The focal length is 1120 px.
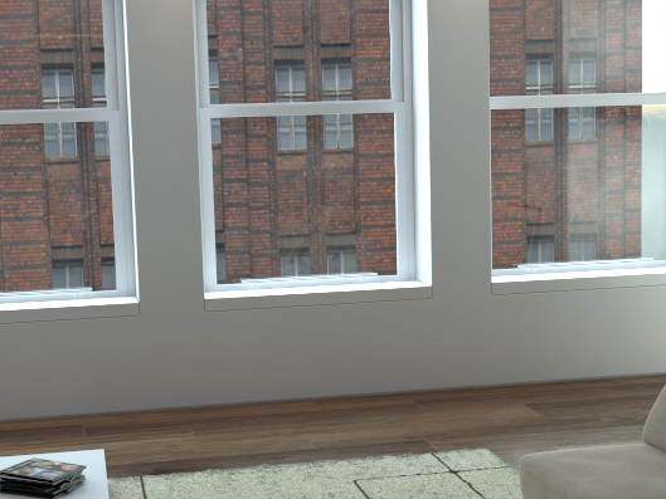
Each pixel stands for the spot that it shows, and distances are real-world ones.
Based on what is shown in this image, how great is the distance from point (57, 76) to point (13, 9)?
1.56 ft

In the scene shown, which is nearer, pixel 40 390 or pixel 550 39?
pixel 40 390

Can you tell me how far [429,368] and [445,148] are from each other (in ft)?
4.58

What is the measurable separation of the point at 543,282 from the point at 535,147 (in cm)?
93

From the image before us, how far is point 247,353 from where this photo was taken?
6871 millimetres

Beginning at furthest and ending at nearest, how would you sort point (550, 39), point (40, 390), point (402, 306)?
point (550, 39)
point (402, 306)
point (40, 390)

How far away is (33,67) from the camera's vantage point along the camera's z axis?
6.77 meters

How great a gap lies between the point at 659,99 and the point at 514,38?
1096mm

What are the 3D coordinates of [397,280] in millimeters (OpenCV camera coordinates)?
(419, 208, 7391)

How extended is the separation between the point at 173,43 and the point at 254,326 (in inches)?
70.2

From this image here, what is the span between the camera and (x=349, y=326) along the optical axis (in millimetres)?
7003

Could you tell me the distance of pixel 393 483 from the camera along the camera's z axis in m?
5.23

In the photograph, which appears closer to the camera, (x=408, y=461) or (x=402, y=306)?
(x=408, y=461)

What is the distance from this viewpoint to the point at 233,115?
7.04m

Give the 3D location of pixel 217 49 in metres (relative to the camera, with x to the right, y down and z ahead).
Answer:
(-0.73, -1.26, 7.03)

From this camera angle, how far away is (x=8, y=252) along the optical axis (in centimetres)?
681

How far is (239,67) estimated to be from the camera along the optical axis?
707 cm

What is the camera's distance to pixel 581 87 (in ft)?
25.0

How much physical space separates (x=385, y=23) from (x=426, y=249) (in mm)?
1487

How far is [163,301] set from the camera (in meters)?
6.72

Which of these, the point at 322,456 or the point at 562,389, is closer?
the point at 322,456

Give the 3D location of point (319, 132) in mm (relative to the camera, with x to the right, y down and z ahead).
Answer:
(-91, -752, 7187)

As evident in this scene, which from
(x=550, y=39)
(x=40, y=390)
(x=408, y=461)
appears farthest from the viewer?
(x=550, y=39)
